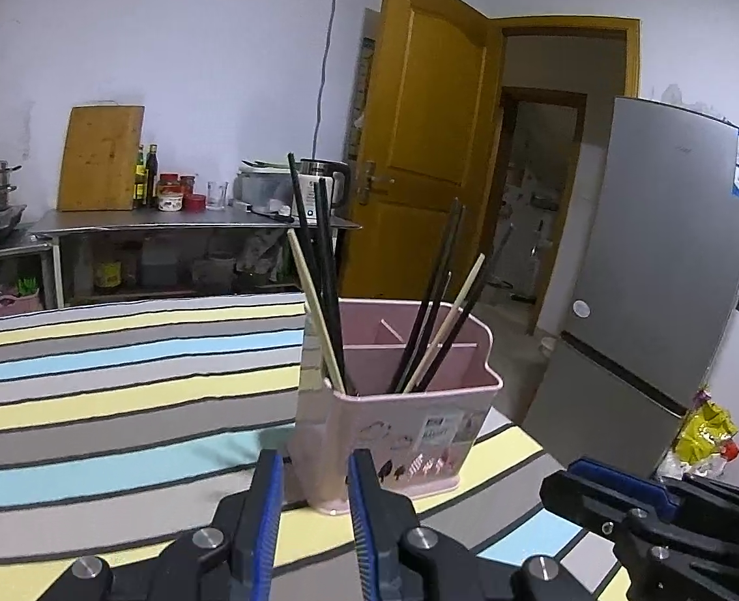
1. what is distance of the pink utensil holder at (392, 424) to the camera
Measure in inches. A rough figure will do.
~11 inches.
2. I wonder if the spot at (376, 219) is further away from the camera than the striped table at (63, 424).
Yep.
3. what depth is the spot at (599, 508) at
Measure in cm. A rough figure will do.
~12 centimeters.
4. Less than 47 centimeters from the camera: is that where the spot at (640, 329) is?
Nope.
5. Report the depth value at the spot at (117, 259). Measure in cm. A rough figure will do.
~137 centimeters.
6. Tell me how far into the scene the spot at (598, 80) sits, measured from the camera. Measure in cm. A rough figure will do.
~237 centimeters.
